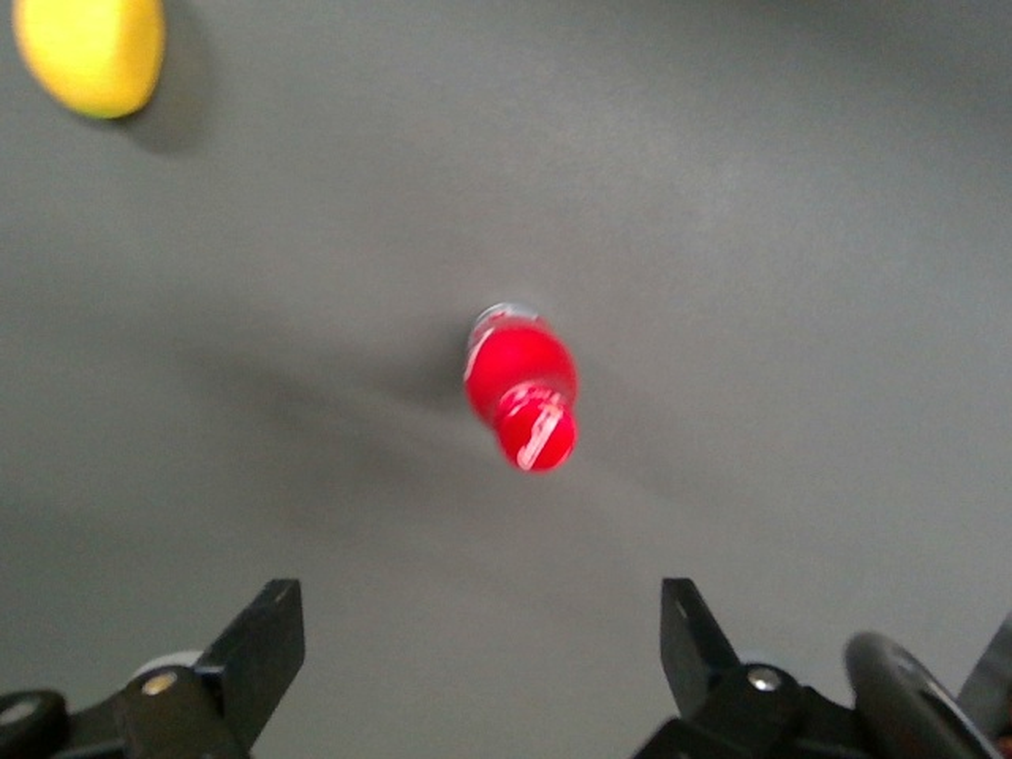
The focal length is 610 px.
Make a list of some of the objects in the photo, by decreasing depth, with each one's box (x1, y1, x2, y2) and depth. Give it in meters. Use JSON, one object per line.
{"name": "yellow lemon", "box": [13, 0, 164, 119], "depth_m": 0.285}
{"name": "red bottle", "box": [463, 304, 579, 471], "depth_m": 0.276}

